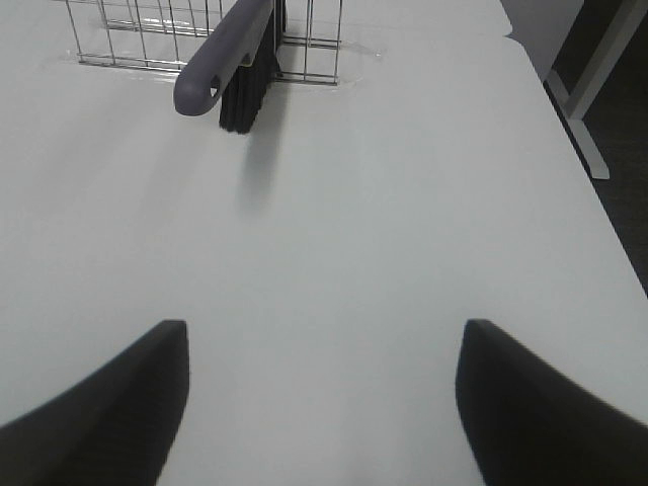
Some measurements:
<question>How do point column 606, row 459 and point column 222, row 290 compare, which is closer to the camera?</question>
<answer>Point column 606, row 459</answer>
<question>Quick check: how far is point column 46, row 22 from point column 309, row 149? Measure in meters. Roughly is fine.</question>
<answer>0.39 m</answer>
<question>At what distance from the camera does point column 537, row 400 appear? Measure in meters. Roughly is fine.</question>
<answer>0.08 m</answer>
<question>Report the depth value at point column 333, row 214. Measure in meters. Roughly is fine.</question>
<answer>0.47 m</answer>
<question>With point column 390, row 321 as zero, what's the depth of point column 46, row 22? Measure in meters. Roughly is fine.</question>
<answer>0.24 m</answer>
